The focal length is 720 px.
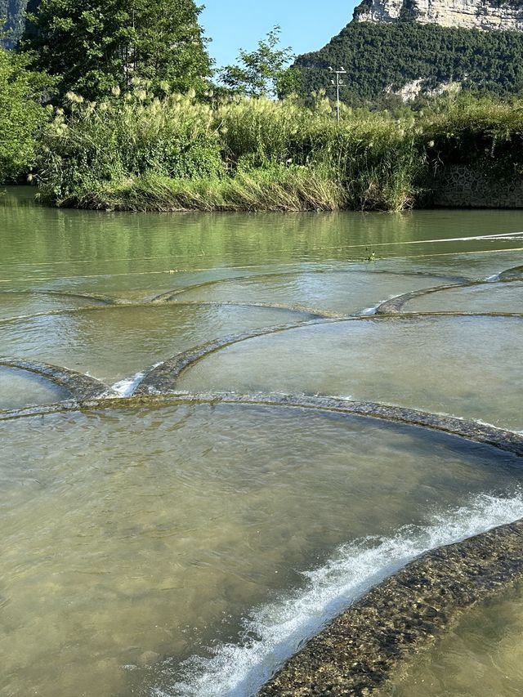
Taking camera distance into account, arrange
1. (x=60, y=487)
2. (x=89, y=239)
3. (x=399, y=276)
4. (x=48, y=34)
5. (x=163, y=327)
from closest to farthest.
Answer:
(x=60, y=487), (x=163, y=327), (x=399, y=276), (x=89, y=239), (x=48, y=34)

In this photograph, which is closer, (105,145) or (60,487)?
(60,487)

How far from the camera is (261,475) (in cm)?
256

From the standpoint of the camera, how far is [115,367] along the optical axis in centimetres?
410

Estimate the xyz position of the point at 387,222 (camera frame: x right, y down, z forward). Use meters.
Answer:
(2.60, -2.60, 14.88)

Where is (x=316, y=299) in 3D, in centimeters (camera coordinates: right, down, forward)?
(47, -42, 613)

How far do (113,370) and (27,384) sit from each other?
0.48 meters

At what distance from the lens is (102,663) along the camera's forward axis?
1.59 meters

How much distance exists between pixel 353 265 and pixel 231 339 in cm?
402

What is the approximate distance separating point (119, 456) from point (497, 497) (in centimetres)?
138

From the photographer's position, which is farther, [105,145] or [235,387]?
[105,145]

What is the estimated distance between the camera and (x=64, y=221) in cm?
1594

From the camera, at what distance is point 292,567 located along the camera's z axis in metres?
1.95

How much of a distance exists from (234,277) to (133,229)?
681cm

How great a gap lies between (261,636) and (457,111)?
19.9m

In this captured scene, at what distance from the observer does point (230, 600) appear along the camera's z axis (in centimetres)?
181

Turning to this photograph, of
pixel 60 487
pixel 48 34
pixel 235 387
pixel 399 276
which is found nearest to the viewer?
pixel 60 487

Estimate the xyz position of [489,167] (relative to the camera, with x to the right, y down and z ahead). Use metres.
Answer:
(6.07, -4.82, 19.25)

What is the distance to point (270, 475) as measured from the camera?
2.56 m

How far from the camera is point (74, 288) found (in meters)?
7.11

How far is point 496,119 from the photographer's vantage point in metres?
18.8

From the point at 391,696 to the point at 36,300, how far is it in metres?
5.60
